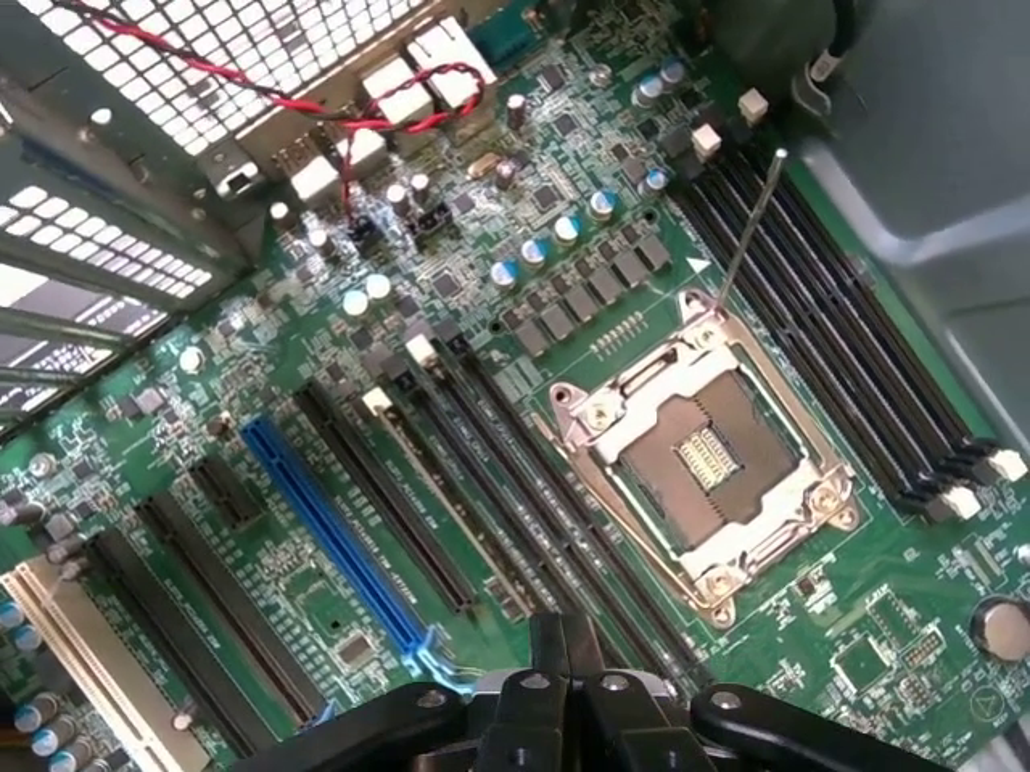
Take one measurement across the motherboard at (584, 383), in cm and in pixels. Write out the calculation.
True size ≈ 29.9 cm
Edge pixels: (90, 387), (954, 381)
Apparent size = √((954 - 90)² + (387 - 381)²) = 864 px
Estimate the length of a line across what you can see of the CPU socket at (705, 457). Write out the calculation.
True size ≈ 8.4 cm
Edge pixels: (634, 364), (782, 557)
Apparent size = √((782 - 634)² + (557 - 364)²) = 243 px
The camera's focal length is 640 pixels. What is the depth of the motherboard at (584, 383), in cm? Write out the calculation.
Depth = focal length · true size / apparent size = 640 · 29.9 / 864 = 22.1 cm
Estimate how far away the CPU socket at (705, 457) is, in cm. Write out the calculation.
Depth = focal length · true size / apparent size = 640 · 8.4 / 243 = 22.1 cm
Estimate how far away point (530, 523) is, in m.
0.215
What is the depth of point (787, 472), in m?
0.219
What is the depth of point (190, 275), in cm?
18.9
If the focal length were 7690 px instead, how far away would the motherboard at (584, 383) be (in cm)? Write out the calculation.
Depth = focal length · true size / apparent size = 7690 · 29.9 / 864 = 266.1 cm
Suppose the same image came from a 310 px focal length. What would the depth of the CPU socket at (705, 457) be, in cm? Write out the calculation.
Depth = focal length · true size / apparent size = 310 · 8.4 / 243 = 10.7 cm
